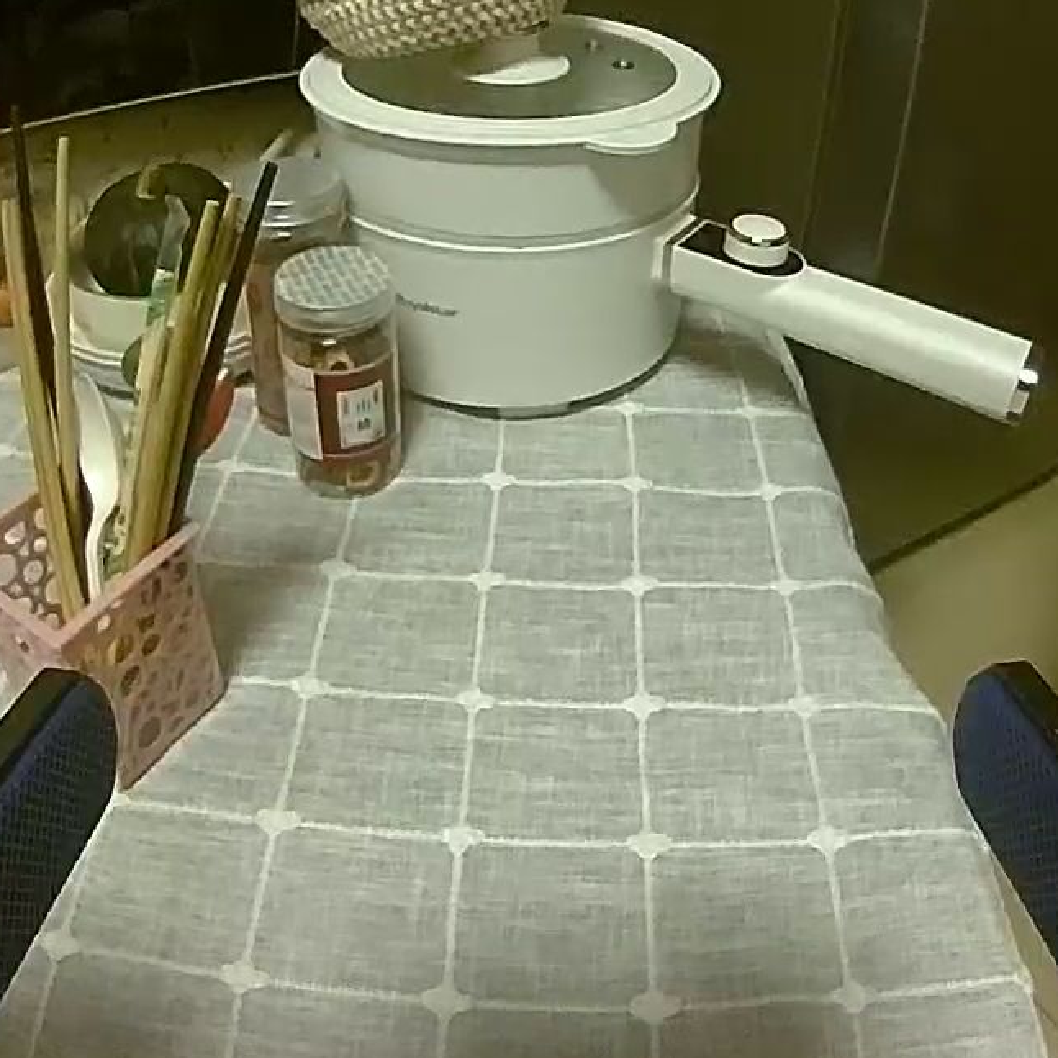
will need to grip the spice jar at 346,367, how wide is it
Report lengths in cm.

5.7

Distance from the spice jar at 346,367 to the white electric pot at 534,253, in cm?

10.9

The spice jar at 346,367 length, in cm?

12.7

